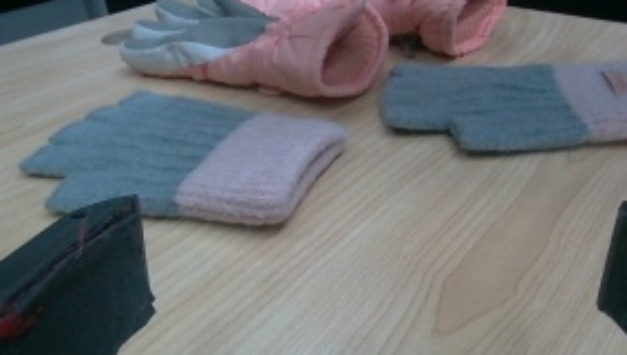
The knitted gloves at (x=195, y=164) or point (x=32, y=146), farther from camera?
Point (x=32, y=146)
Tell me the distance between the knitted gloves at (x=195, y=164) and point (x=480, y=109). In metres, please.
0.151m
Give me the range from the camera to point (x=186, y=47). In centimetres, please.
32.5cm
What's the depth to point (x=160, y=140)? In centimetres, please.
25.3cm
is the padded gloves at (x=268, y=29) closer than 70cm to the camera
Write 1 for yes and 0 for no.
1
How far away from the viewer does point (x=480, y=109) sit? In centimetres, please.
25.7cm
